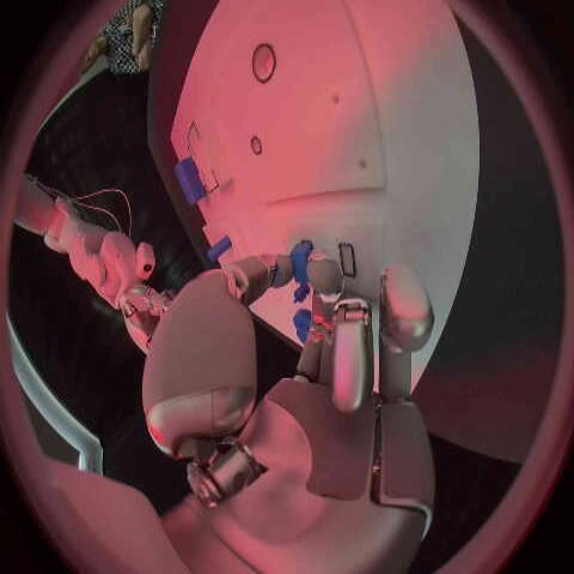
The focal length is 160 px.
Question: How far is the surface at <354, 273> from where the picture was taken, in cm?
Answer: 11.8 cm

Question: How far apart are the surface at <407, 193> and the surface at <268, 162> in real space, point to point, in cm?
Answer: 9.9 cm

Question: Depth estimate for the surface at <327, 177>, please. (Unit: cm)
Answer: 9.1 cm

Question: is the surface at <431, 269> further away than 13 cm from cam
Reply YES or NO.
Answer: NO

